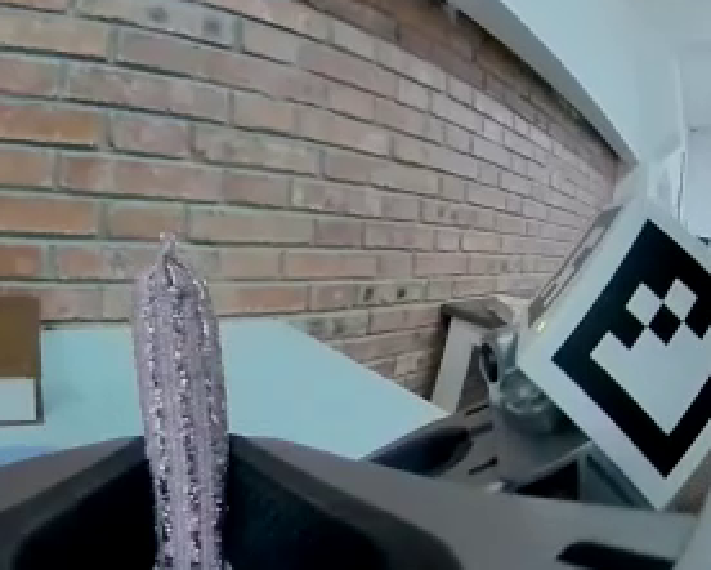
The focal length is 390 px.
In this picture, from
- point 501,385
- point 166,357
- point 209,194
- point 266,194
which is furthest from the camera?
point 266,194

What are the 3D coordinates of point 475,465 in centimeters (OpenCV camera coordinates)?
(4.5, 6.3, 14.4)

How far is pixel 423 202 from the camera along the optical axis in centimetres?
90.2

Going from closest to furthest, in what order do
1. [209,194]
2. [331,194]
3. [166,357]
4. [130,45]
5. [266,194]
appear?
1. [166,357]
2. [130,45]
3. [209,194]
4. [266,194]
5. [331,194]

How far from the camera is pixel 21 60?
0.295 meters

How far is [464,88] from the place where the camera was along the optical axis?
0.966 m

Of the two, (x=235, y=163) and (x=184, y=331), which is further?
(x=235, y=163)

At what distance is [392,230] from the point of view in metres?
0.840

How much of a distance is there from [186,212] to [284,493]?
49.9cm

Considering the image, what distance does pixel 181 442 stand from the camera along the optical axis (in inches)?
3.11

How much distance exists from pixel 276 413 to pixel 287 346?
0.593 ft

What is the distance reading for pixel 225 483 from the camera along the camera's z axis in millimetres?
87

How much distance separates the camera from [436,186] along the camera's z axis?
929mm

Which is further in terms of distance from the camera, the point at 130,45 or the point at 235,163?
the point at 235,163

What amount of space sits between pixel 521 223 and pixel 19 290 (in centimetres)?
136.6

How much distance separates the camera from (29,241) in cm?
35.2

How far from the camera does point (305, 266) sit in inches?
26.95

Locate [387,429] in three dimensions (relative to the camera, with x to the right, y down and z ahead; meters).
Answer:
(0.035, 0.135, 0.383)

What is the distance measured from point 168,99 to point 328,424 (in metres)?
0.447

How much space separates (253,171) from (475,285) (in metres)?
0.772

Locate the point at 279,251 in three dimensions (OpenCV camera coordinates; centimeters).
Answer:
(-12.1, -5.4, 63.8)

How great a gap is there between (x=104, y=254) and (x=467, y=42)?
100.4 centimetres
